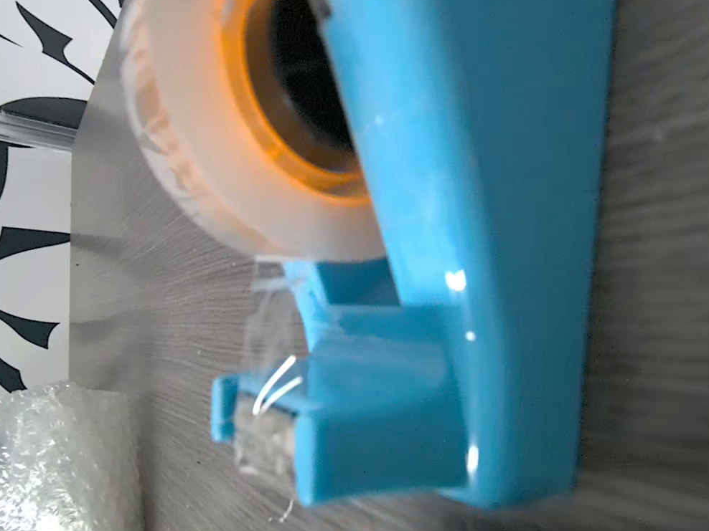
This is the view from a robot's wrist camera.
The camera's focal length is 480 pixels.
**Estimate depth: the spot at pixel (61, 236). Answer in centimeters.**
I'd estimate 87.5 cm.

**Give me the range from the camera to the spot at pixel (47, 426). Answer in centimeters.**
Approximately 27.0 cm.

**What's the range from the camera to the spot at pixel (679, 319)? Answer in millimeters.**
60 mm.

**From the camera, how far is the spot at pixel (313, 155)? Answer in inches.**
2.8 in or so.

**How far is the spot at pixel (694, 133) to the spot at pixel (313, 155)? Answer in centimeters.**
About 5.0 cm, straight-line.

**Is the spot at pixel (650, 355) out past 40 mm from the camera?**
Yes

